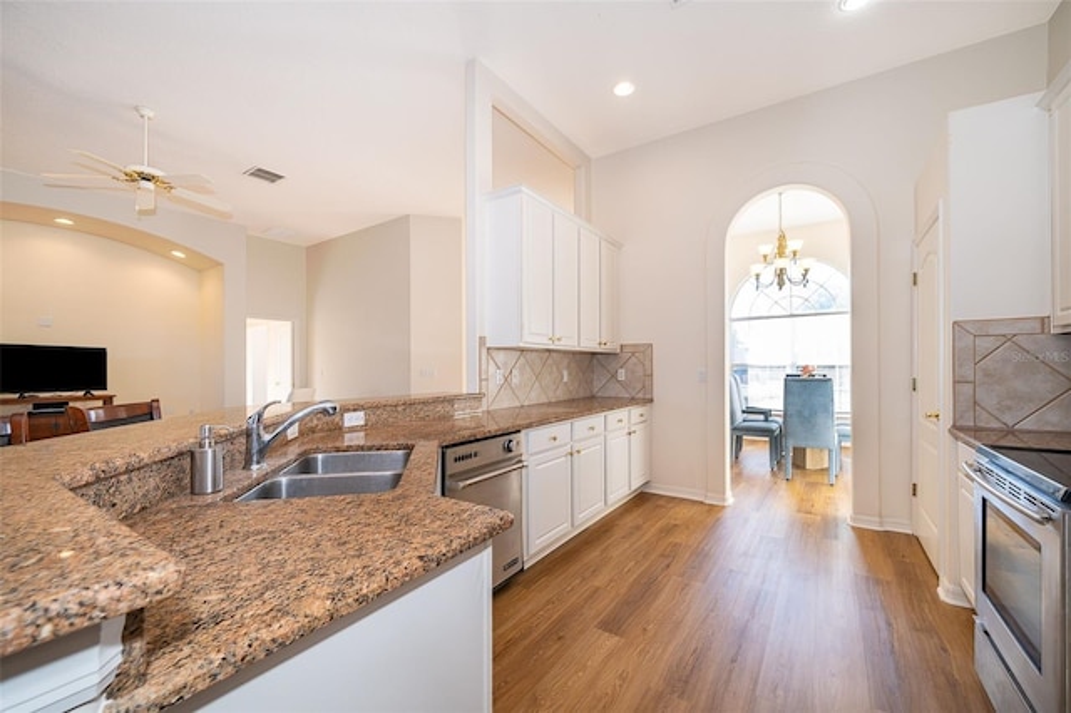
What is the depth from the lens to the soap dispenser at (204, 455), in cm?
116.1
